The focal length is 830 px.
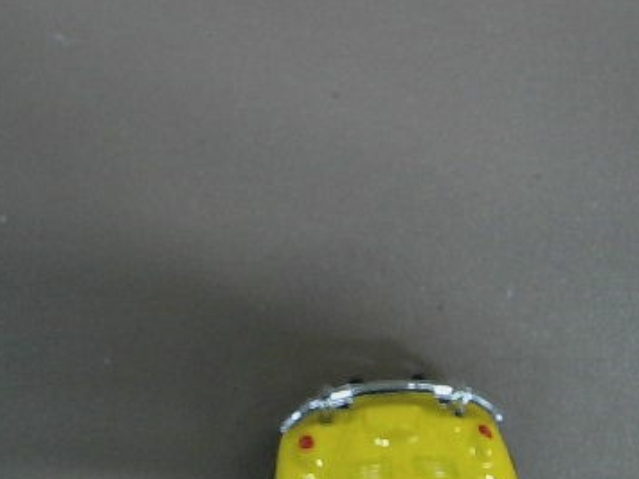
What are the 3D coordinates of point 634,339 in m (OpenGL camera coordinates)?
(0.066, -0.021, -0.175)

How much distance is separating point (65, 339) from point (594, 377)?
0.110m

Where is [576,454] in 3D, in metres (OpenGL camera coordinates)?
(0.055, -0.046, -0.177)

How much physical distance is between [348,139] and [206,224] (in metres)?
0.034

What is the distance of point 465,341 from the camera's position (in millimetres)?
173

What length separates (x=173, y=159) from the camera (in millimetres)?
167

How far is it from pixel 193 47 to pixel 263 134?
0.022 m

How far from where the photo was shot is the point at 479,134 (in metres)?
0.169

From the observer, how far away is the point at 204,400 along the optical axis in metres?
0.172

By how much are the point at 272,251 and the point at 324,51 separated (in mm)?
42

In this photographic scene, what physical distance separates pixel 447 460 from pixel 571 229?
58 millimetres

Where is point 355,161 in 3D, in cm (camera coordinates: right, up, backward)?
(0.7, 1.6, -16.8)

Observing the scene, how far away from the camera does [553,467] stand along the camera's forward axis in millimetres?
177

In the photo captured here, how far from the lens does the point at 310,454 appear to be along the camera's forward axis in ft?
0.480

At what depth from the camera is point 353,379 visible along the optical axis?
0.566 feet

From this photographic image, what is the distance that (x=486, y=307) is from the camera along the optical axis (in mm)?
173

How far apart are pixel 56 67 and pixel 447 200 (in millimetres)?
83

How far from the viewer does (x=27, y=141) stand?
0.545 feet
